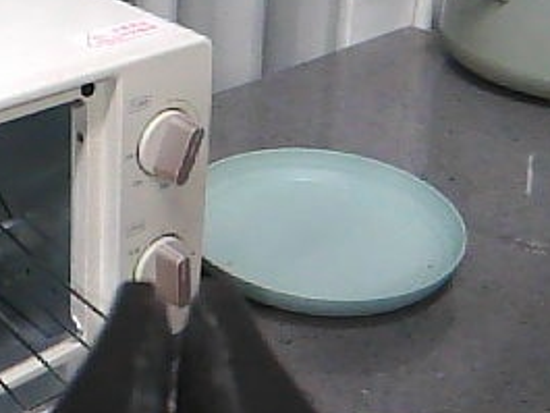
What's the camera depth reading for point (x=532, y=133)? Answer in a sentence.
=> The distance between the lens and point (x=532, y=133) is 91.9 centimetres.
Depth of point (x=127, y=21) from the viewer? Answer in a sentence.
=> Point (x=127, y=21) lies at roughly 51.8 centimetres from the camera.
Which has the lower depth value, point (x=304, y=42) or point (x=389, y=123)? Answer in a sentence.
=> Of point (x=304, y=42) and point (x=389, y=123), the one in front from the camera's view is point (x=389, y=123).
Can you tell me whether point (x=364, y=254) or point (x=67, y=21) is closer to the camera? Answer in a sentence.
=> Of point (x=364, y=254) and point (x=67, y=21), nearest the camera position is point (x=67, y=21).
How much distance separates the camera from point (x=476, y=185)? Answer in a sentence.
=> From the look of it, point (x=476, y=185) is 82.8 centimetres from the camera.
